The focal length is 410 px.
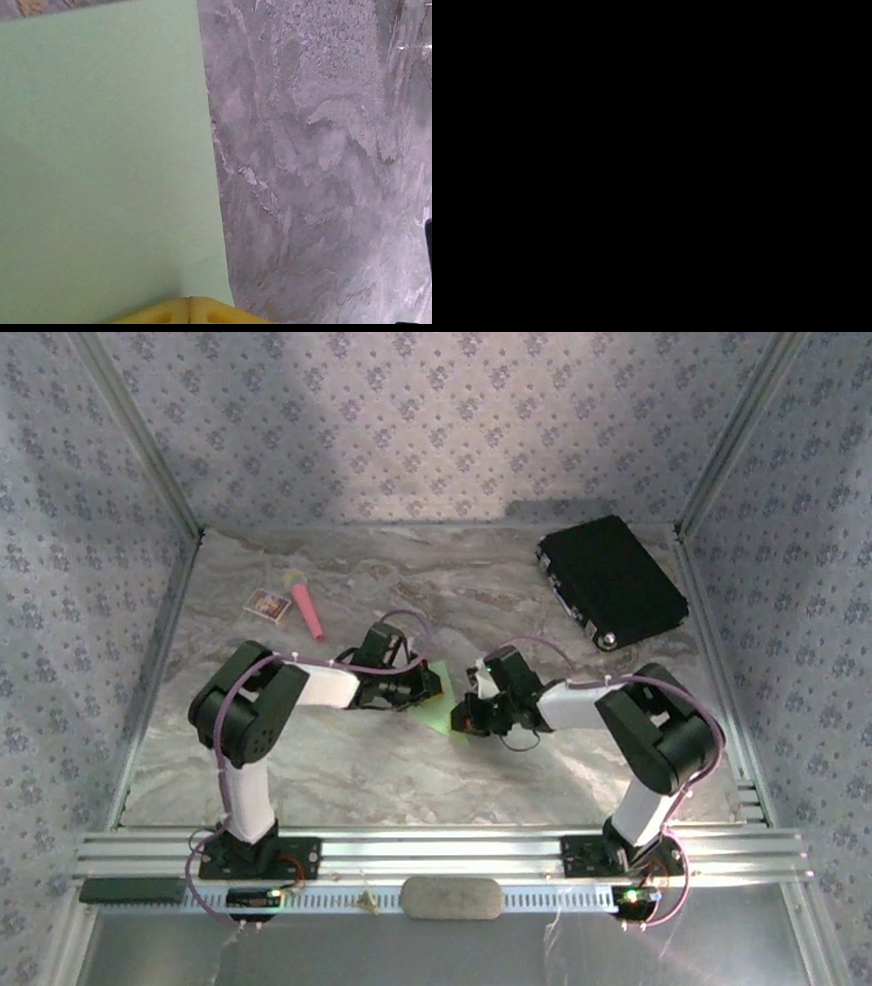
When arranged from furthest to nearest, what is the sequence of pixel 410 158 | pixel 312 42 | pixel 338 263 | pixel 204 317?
1. pixel 410 158
2. pixel 338 263
3. pixel 312 42
4. pixel 204 317

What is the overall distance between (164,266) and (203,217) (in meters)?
0.015

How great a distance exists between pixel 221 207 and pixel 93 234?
0.134 feet

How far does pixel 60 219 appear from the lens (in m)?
0.063

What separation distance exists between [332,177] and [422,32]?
122 millimetres

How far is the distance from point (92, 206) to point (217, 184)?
3.9cm

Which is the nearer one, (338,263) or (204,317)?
(204,317)

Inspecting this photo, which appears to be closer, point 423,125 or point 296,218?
point 296,218

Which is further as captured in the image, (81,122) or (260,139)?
(260,139)

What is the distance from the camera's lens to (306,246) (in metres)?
0.152

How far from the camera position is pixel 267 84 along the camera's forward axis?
0.110 metres

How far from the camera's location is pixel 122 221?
0.074 m

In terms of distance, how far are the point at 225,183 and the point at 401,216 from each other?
0.210 metres

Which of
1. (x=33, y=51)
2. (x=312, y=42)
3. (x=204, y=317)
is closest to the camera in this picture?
(x=33, y=51)

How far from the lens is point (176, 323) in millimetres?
75

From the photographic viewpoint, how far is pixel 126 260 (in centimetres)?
7.6

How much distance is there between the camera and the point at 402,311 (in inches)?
13.57

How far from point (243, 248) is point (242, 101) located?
0.138 ft

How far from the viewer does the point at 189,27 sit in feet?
0.265

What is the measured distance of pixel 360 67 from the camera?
0.163m

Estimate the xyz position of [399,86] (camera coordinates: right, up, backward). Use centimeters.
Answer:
(9.2, 3.8, -21.2)

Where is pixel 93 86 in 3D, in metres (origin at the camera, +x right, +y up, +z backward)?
(-0.020, 0.012, -0.064)

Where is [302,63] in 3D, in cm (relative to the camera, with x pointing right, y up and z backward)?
(2.5, 2.9, -12.3)
